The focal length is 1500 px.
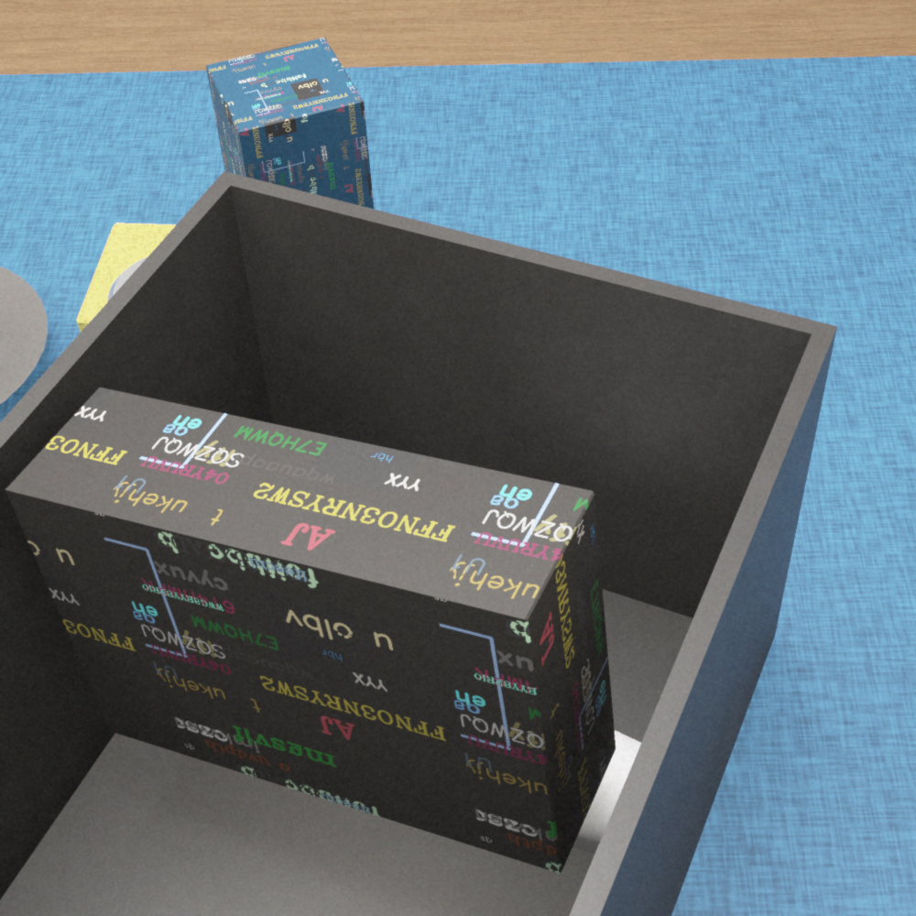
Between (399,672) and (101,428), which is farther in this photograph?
(101,428)

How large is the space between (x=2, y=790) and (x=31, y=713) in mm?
36

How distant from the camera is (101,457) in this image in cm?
60.0

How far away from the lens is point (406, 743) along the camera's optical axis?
0.592 metres

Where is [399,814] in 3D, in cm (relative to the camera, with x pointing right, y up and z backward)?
(-2.4, -15.0, -63.2)

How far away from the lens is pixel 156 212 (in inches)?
41.93

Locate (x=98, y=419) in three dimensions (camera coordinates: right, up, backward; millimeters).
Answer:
(-148, 16, -619)

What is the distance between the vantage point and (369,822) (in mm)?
728

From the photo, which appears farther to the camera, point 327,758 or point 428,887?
point 428,887

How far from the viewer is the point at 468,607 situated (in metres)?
0.517

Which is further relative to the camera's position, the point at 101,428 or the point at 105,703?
the point at 105,703

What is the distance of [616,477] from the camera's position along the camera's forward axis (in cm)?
75.0

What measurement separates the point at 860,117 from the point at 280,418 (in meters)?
0.536

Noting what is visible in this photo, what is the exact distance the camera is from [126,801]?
0.740 m

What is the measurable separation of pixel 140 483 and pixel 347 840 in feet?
0.760

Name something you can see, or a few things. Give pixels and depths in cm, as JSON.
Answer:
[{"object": "box", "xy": [333, 616], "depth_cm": 55.4}]

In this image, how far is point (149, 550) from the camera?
578 mm

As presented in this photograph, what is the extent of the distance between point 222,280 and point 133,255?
264mm
